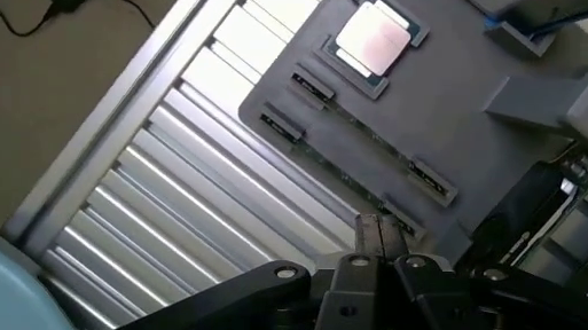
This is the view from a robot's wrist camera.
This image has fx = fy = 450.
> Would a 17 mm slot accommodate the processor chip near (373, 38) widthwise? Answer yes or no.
No.
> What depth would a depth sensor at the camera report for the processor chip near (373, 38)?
316 mm.
